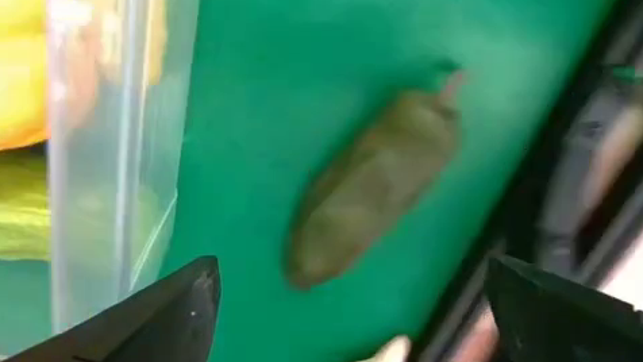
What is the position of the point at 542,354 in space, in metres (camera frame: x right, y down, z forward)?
(0.043, 0.034, 0.083)

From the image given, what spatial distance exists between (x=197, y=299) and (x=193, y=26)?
145mm

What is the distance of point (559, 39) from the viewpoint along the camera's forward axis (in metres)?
0.203

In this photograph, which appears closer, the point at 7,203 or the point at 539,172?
the point at 7,203

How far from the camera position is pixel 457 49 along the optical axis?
0.205 meters

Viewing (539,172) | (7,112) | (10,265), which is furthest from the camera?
(10,265)

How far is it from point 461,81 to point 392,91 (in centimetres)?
3.3

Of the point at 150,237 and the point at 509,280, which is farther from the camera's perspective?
the point at 150,237

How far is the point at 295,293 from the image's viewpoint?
0.850 feet

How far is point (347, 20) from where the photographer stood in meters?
0.199

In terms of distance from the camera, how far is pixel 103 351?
60mm

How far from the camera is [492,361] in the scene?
10.59 inches

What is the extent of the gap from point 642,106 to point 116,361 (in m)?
0.230

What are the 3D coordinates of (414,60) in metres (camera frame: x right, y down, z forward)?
(0.043, -0.056, 0.206)

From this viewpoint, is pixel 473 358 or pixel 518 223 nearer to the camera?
pixel 518 223

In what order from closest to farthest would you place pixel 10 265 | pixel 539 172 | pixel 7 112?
pixel 7 112 < pixel 539 172 < pixel 10 265

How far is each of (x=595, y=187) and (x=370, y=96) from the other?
0.120 m

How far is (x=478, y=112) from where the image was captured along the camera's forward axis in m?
0.217

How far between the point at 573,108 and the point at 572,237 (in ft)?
0.194

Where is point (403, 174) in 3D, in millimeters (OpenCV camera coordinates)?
(36, -3, 195)

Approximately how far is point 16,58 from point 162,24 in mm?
51

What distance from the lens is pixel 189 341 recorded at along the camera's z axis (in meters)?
0.086

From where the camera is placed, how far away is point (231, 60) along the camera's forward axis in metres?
0.205
